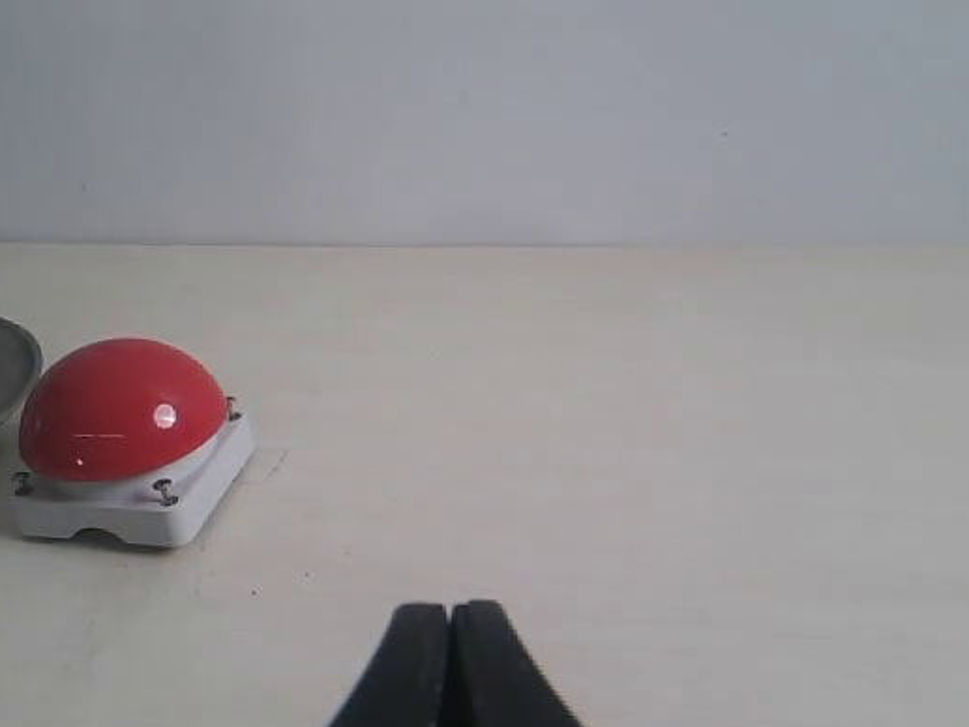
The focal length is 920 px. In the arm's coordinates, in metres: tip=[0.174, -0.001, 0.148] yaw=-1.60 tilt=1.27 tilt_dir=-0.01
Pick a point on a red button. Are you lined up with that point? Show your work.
Red button: at (126, 409)
Going straight down, the gripper lands: below the picture
Error right in the picture ≈ -0.140 m
Error up in the picture ≈ 0.242 m
Picture right, in the arm's axes = (cos(yaw), sin(yaw)) = (cos(-1.60), sin(-1.60)) = (-0.029, -1.000)
Picture up, in the arm's axes = (-sin(yaw), cos(yaw)) = (1.000, -0.029)
Move = error right · picture right + error up · picture up = -0.140 · (-0.029, -1.000) + 0.242 · (1.000, -0.029) = (0.246, 0.133) m
Goal = tip + move = (0.174, -0.001) + (0.246, 0.133) = (0.420, 0.132) m
Length of the move = √(0.246² + 0.133²) = 0.280 m
Lined up (within 0.02 m)? 0.280 ≥ 0.02, so no
